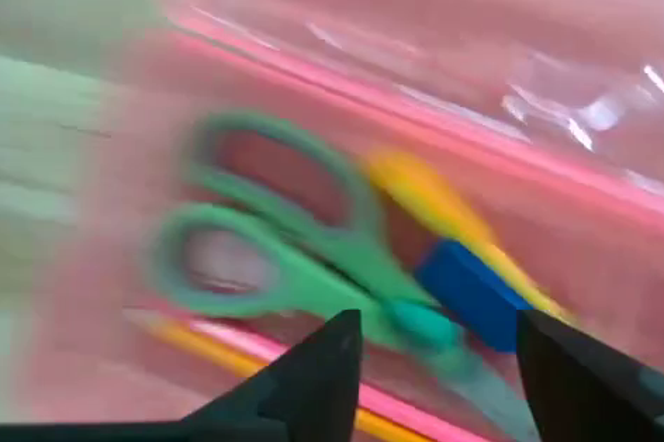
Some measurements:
Q1. Measured horizontally, which side edge of the photo is a shorter distance from the blue eraser: right or left?
A1. right

Q2. To find the green-handled scissors in the image after spotting the blue eraser, should I look left or right?
A2. left

